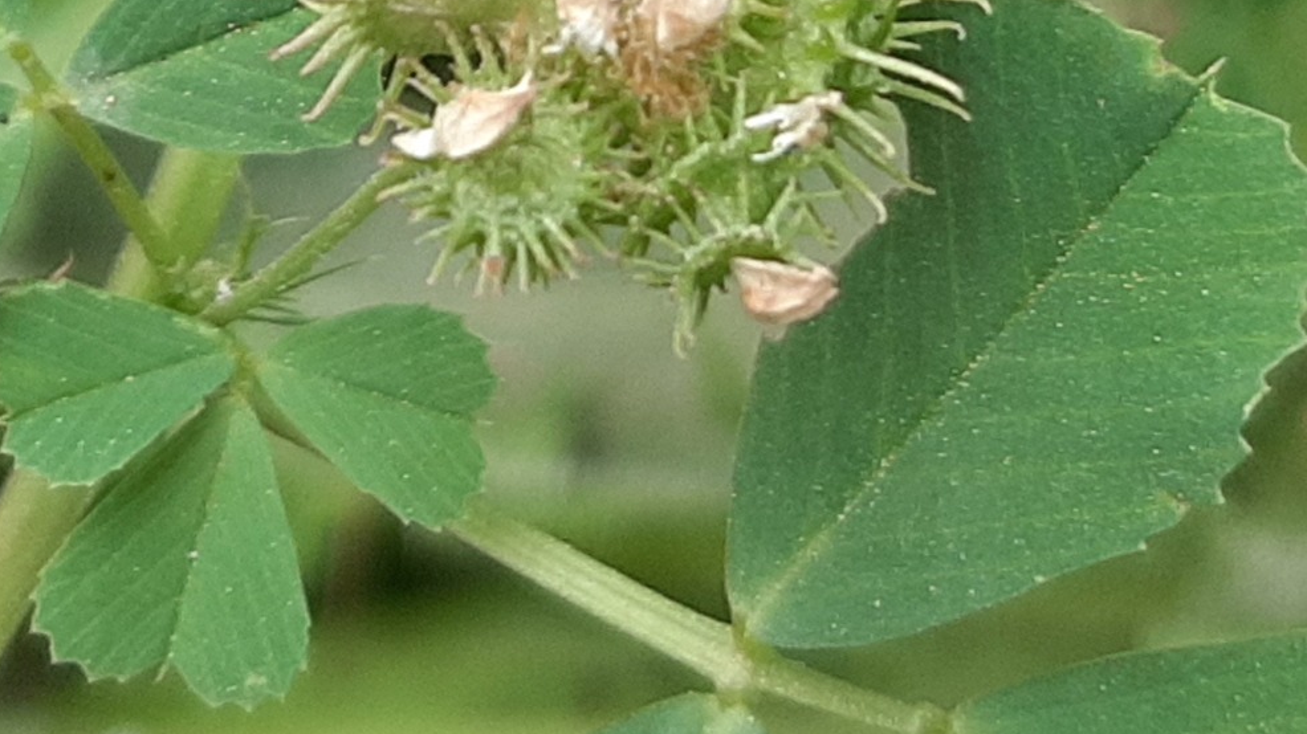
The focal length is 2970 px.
Guess the length of the leaf midrib located at column 965, row 375.
Answer:
1.6 cm
In this picture, how far from the camera is the green stem located at column 683, row 628?
Answer:
6.8 cm
